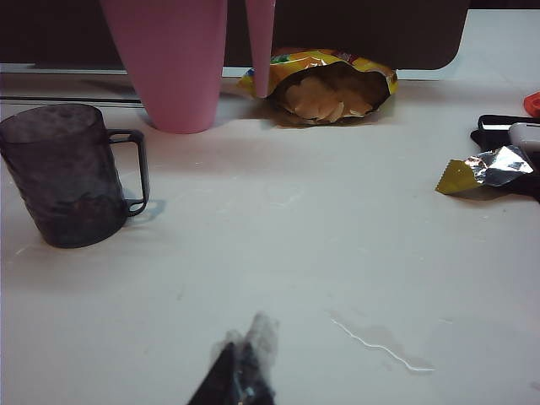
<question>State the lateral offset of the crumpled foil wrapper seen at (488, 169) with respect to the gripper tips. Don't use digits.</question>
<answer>right: twenty-one centimetres</answer>
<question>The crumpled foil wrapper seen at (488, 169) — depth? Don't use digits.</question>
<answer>thirty-seven centimetres</answer>
